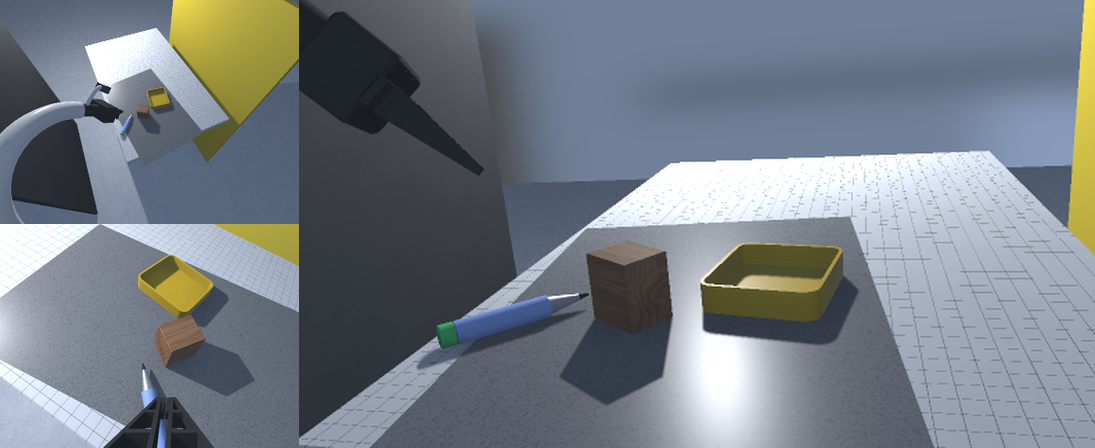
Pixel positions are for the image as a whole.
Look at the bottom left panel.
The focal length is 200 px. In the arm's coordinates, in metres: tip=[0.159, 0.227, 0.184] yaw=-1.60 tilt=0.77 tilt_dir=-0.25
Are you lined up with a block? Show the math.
Block: at (178, 340)
Going straight down, the gripper lands at: (151, 419)
Offset right in the picture ≈ 0.024 m
Offset up in the picture ≈ 0.087 m
Picture right, in the arm's axes = (cos(yaw), sin(yaw)) = (cos(-1.60), sin(-1.60)) = (-0.029, -1.000)
Picture up, in the arm's axes = (-sin(yaw), cos(yaw)) = (1.000, -0.029)
Move = offset right × picture right + offset up × picture up = 0.024 × (-0.029, -1.000) + 0.087 × (1.000, -0.029) = (0.086, -0.027) m
Target = tip + move = (0.159, 0.227) + (0.086, -0.027) = (0.245, 0.200) m
Distance to move = √(0.086² + (-0.027)²) = 0.090 m
Lined up (within 0.02 m)? 0.090 ≥ 0.02, so no
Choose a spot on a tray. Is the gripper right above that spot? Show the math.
Tray: at (174, 286)
Going straight down, the gripper lands at: (151, 419)
Offset right in the picture ≈ 0.028 m
Offset up in the picture ≈ 0.228 m
Picture right, in the arm's axes = (cos(yaw), sin(yaw)) = (cos(-1.60), sin(-1.60)) = (-0.029, -1.000)
Picture up, in the arm's axes = (-sin(yaw), cos(yaw)) = (1.000, -0.029)
Move = offset right × picture right + offset up × picture up = 0.028 × (-0.029, -1.000) + 0.228 × (1.000, -0.029) = (0.227, -0.035) m
Target = tip + move = (0.159, 0.227) + (0.227, -0.035) = (0.386, 0.192) m
Distance to move = √(0.227² + (-0.035)²) = 0.230 m
Lined up (within 0.02 m)? 0.230 ≥ 0.02, so no
